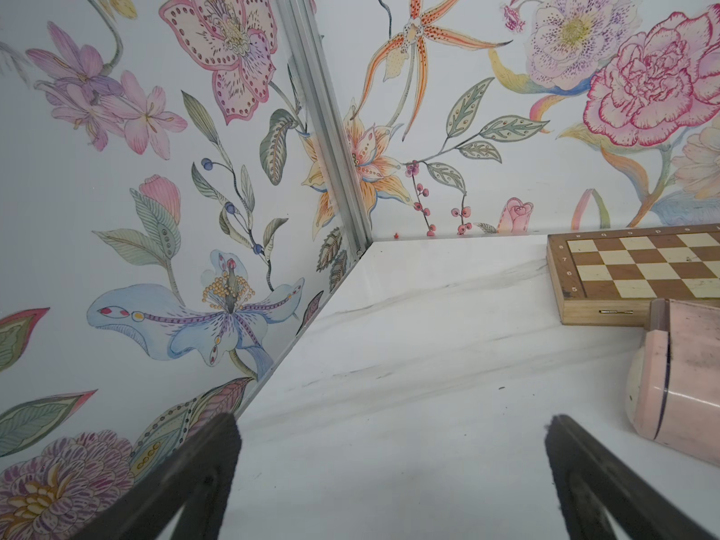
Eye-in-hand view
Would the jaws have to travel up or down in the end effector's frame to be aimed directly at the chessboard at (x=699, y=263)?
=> Down.
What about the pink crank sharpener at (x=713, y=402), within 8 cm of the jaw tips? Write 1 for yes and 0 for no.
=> 0
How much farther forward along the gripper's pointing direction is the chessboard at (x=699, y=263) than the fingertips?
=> Approximately 7.3 in.
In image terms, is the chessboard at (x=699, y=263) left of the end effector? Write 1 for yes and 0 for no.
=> 0
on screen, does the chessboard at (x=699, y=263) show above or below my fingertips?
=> Above.
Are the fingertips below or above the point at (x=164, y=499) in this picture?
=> Above.
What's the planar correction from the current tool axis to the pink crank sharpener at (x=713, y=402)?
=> Right 6.7 in; down 2.0 in.
